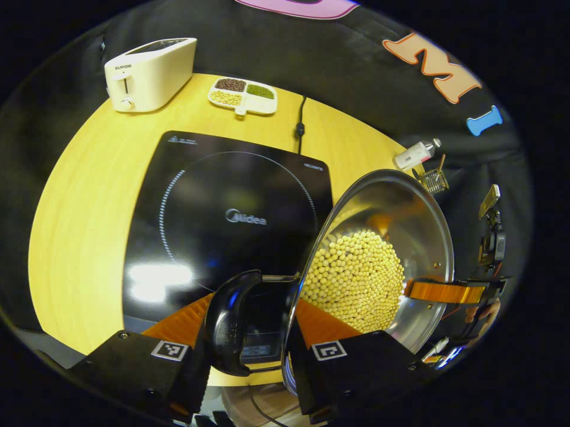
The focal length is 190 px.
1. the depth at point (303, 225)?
24.9 cm
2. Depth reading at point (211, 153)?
23.0 cm
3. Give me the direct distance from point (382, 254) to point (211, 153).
27.2 cm
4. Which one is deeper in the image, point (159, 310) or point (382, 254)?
point (382, 254)
